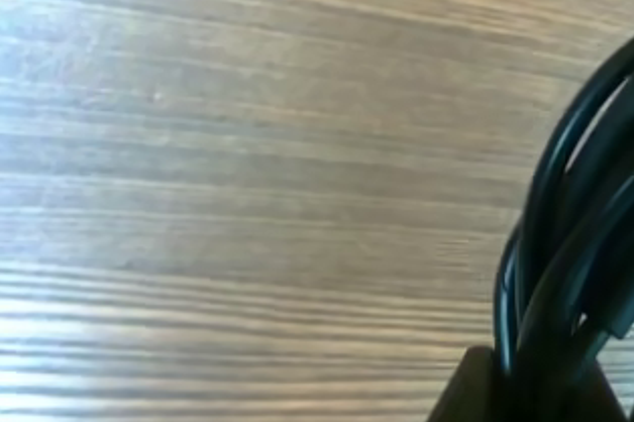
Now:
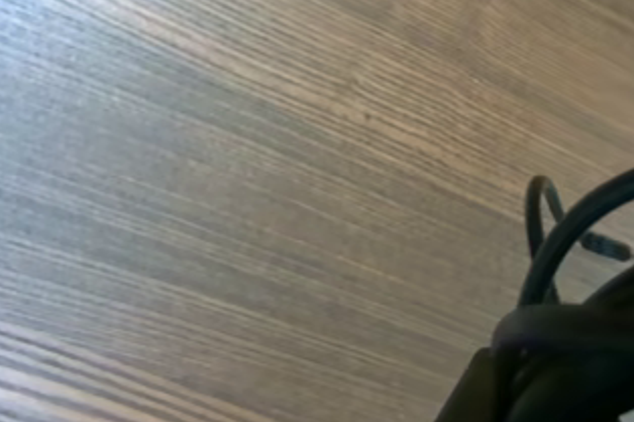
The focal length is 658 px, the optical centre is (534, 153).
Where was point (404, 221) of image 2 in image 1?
[300, 51]
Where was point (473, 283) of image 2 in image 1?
[396, 99]
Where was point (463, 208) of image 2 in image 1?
[360, 23]
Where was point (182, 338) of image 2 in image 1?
[110, 225]
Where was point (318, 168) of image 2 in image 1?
[186, 17]
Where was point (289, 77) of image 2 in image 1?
out of view
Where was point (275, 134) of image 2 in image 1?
out of view
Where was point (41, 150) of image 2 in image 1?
out of view
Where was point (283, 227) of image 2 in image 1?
[172, 88]
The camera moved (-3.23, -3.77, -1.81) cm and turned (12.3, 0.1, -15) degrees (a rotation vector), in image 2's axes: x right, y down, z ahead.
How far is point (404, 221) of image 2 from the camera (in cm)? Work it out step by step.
Same point in image 1: (300, 51)
Lens distortion: small
Corrected for the turn = (300, 51) rotated by (-12.3, -0.1, 15) degrees = (319, 135)
Disparity in y = 135 - 221 = -86 px
Pixels from centre = 135 - 153 = -18 px
Depth = (focal length * move down - pixels from centre * move ahead) / disparity = (658 * (-3.77) - (-18) * (-1.81)) / (-86) = (-2480.66 - 32.58) / (-86) = -2513.24 / (-86) = 29.2 cm
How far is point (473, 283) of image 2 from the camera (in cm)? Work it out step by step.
Same point in image 1: (396, 99)
Lens distortion: small
Corrected for the turn = (396, 99) rotated by (-12.3, -0.1, 15) degrees = (395, 205)
Disparity in x = 395 - 473 = -78 px
Pixels from centre = 395 - 534 = -139 px
Depth = (focal length * move right - pixels from centre * move ahead) / disparity = (658 * (-3.23) - (-139) * (-1.81)) / (-78) = (-2125.34 - 251.59) / (-78) = -2376.93 / (-78) = 30.5 cm
